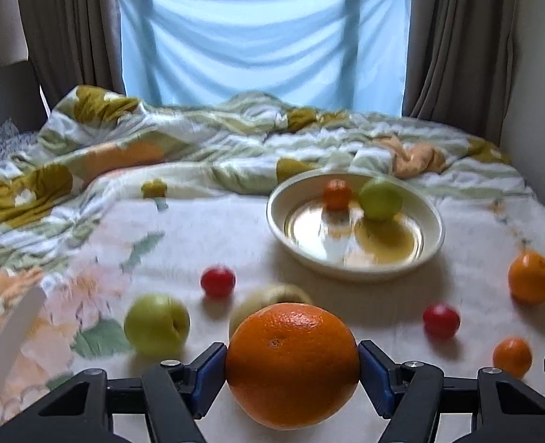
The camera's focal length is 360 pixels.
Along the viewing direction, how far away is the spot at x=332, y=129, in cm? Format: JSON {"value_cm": 112}
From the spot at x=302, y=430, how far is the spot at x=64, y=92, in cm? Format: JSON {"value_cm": 166}
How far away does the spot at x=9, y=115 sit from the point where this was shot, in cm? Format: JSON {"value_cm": 113}
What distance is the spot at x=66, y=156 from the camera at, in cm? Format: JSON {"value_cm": 89}
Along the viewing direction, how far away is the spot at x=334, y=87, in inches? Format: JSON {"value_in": 59}
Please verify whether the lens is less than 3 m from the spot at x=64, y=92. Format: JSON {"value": true}
